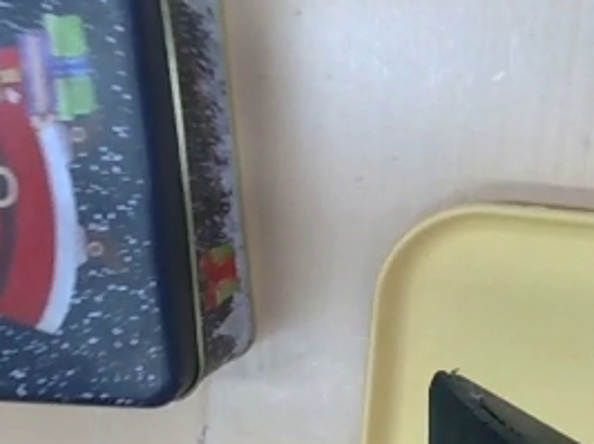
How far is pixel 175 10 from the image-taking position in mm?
279

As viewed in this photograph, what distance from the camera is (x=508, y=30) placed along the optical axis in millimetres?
284

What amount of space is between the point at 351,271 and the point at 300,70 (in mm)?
71

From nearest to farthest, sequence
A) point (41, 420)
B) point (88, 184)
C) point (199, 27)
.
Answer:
point (88, 184)
point (199, 27)
point (41, 420)

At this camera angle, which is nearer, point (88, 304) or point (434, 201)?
point (88, 304)

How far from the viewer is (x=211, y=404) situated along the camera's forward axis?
13.17 inches

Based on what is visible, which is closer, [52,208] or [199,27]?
[52,208]

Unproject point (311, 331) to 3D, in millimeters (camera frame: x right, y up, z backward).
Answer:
(5, -39, -317)

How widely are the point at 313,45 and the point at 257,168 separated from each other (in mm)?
46

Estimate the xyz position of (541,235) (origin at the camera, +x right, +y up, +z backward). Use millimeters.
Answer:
(75, -5, -285)

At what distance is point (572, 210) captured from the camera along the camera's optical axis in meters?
0.276

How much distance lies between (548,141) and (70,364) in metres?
0.166

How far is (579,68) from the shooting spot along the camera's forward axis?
0.278 metres

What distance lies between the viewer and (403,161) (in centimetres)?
29.9

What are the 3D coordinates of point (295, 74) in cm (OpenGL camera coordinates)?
(-0.1, 5.0, -30.8)

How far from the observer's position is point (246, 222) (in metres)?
0.321

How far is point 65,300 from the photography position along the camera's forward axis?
0.276 metres

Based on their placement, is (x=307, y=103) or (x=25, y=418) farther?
(x=25, y=418)

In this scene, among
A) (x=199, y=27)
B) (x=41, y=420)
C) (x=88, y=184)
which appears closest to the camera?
(x=88, y=184)

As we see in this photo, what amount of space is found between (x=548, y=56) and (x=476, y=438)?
18.2 cm

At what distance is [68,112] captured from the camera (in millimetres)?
268

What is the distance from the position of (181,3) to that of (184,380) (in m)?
0.119

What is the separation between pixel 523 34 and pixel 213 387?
165 millimetres
